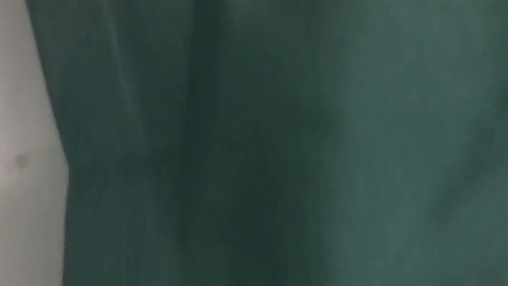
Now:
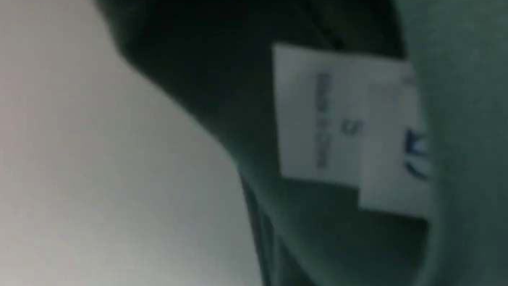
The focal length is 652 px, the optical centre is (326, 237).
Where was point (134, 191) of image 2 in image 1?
out of view
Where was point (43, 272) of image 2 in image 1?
out of view
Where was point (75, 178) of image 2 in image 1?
out of view
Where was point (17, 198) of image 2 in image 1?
out of view
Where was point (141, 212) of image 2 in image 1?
out of view
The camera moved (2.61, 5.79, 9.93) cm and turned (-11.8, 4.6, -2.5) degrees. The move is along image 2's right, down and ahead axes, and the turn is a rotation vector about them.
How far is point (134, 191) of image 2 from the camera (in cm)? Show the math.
Same point in image 1: out of view, so can't triangulate
Depth by eye: about 11.7 cm
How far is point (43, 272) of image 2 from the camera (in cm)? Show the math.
Same point in image 1: out of view, so can't triangulate
Depth by eye: about 12.2 cm
